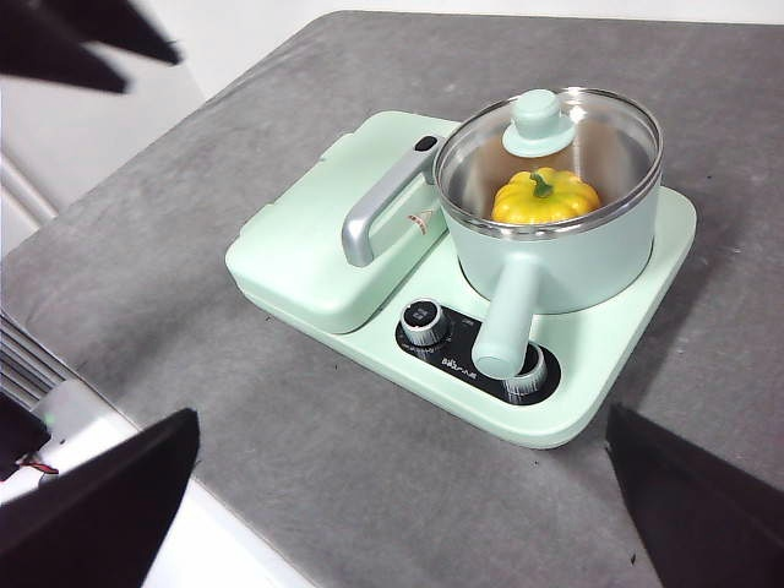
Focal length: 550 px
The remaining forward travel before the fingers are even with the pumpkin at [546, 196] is 31.0 centimeters.
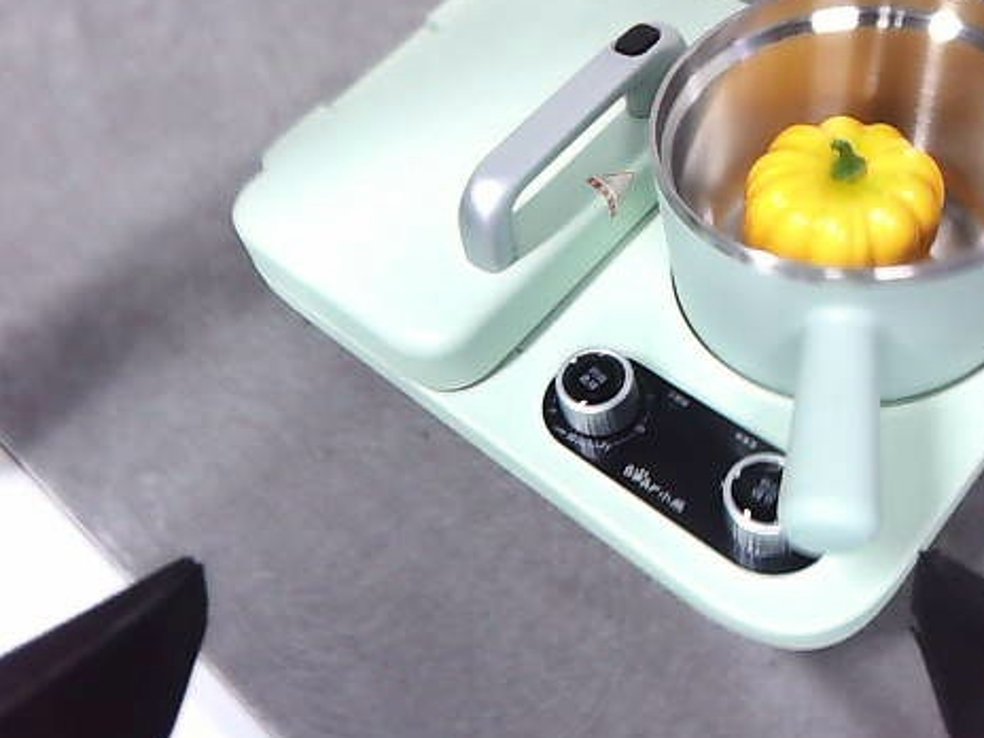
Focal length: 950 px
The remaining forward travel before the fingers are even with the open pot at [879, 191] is 26.8 centimeters.
